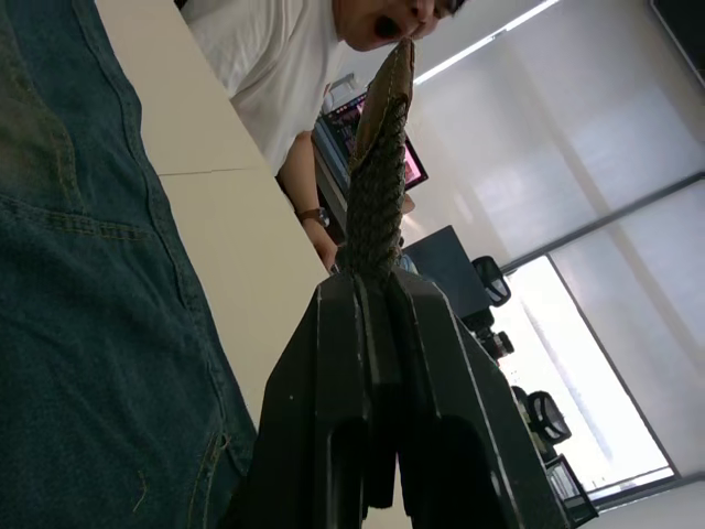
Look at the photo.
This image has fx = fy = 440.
greater camera distance (the surface at (x=367, y=315), the surface at (x=155, y=334)): The surface at (x=155, y=334).
greater camera distance (the surface at (x=443, y=311), the surface at (x=117, y=180)): The surface at (x=117, y=180).
greater camera distance (the surface at (x=140, y=267), the surface at (x=314, y=56)): The surface at (x=314, y=56).
